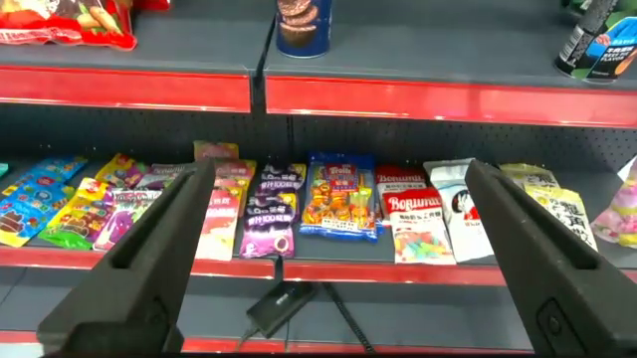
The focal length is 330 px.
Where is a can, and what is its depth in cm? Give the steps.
Location: (304, 15)
Edges: (277, 29), (329, 29)
Apparent size = 329 - 277 = 52 px
Physical size ≈ 6.0 cm
Distance from the camera = focal length · physical size / apparent size = 330 · 6.0 / 52 = 38.1 cm
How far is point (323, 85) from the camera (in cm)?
35.5
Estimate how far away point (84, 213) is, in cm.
73.0
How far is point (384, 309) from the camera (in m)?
0.984
